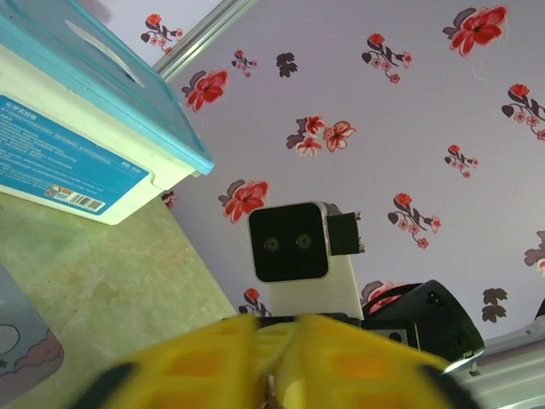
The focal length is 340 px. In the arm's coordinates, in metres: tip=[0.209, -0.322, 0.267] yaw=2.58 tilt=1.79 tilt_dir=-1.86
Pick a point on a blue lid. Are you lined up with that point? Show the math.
Blue lid: at (54, 33)
Spot straight below the gripper: below the image
Offset right in the image: about -0.247 m
Offset up in the image: about 0.232 m
Image right, in the arm's axes = (cos(yaw), sin(yaw)) = (cos(2.58), sin(2.58)) = (-0.846, 0.533)
Image up, in the arm's axes = (-sin(yaw), cos(yaw)) = (-0.533, -0.846)
Move = offset right * image right + offset up * image up = -0.247 * (-0.846, 0.533) + 0.232 * (-0.533, -0.846) = (0.085, -0.328) m
New position = tip + move = (0.209, -0.322) + (0.085, -0.328) = (0.294, -0.650) m
Length of the move = sqrt(0.085^2 + (-0.328)^2) = 0.339 m
Lined up (within 0.02 m)? 0.339 >= 0.02, so no
